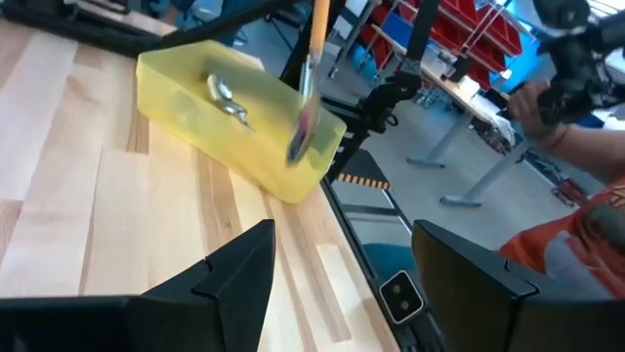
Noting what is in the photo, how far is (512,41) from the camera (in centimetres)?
466.0

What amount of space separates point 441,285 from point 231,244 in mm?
58

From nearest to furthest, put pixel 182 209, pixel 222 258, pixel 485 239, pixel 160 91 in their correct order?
pixel 222 258 < pixel 182 209 < pixel 160 91 < pixel 485 239

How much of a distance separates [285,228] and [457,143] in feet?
15.996

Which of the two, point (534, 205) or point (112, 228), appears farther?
point (534, 205)

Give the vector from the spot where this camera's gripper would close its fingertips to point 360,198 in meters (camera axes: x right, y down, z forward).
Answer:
(0.309, 0.115, 2.136)

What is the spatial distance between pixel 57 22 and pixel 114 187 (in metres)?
0.282

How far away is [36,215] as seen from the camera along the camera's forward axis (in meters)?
0.241

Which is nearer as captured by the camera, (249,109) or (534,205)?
(249,109)

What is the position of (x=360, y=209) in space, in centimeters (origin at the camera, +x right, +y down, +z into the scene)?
(30.4, 20.6, 213.7)

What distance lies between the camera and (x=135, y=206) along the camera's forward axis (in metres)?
0.289

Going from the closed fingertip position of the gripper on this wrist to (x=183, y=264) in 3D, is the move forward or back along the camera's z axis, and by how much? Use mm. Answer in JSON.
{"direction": "forward", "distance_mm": 162}

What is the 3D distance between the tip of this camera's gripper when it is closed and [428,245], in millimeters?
28

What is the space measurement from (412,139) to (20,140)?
12.527ft

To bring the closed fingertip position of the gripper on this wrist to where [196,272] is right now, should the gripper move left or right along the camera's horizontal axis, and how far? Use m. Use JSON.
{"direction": "left", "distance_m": 0.036}

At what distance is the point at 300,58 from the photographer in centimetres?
55.8

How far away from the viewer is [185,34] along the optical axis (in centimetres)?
47.3

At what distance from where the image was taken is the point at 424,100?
203.30 inches

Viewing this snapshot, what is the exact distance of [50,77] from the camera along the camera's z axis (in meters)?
0.354

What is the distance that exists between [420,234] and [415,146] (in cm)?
374.9

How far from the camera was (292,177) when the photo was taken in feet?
1.238

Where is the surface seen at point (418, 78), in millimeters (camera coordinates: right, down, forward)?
(206, -201, 631)

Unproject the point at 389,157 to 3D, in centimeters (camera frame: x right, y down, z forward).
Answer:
(70.5, -20.3, 304.6)

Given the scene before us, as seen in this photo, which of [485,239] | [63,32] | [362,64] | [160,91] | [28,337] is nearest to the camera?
[28,337]

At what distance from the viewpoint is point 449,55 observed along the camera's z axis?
10.553 ft

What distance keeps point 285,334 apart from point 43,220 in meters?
0.212

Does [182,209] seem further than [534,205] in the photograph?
No
